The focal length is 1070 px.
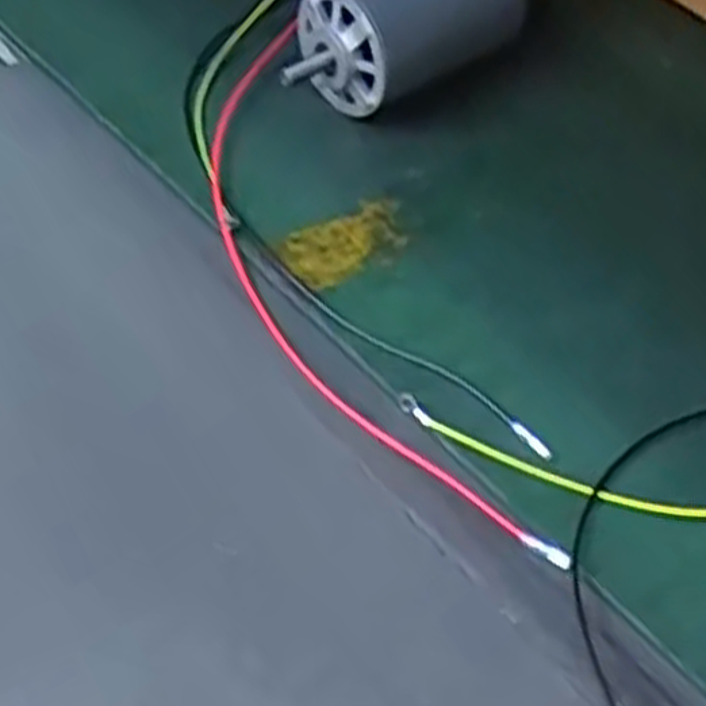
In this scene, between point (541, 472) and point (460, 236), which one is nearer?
point (541, 472)

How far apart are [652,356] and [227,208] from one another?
0.828 ft

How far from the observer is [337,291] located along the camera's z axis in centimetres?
59.6

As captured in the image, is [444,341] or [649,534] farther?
[444,341]

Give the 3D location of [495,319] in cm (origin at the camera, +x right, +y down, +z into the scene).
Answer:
(7.7, -1.8, 58.7)

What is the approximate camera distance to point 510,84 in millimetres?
696

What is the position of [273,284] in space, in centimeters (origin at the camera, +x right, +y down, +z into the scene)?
(-4.3, -3.7, 58.6)

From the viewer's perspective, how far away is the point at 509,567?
48.7cm

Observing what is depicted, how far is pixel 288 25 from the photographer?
0.699 meters

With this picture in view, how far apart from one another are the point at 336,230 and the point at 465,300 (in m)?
0.088

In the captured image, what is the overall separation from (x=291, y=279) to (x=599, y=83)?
0.264 metres

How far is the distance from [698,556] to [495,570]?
3.90 inches

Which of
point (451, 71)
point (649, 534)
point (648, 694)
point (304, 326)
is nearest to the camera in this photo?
point (648, 694)

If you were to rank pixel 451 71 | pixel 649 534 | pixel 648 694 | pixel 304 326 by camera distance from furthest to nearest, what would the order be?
pixel 451 71 > pixel 304 326 > pixel 649 534 > pixel 648 694

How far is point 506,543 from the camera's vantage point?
0.496m

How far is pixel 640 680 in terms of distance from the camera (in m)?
0.459

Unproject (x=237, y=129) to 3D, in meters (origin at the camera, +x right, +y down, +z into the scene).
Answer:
(-0.072, -0.139, 0.677)

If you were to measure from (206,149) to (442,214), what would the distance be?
149 millimetres

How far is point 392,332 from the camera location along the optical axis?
574 millimetres

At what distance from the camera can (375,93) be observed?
66.8 centimetres

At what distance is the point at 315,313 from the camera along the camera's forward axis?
0.577 meters

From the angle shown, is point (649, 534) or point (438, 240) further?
point (438, 240)

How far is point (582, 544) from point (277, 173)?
0.942 feet
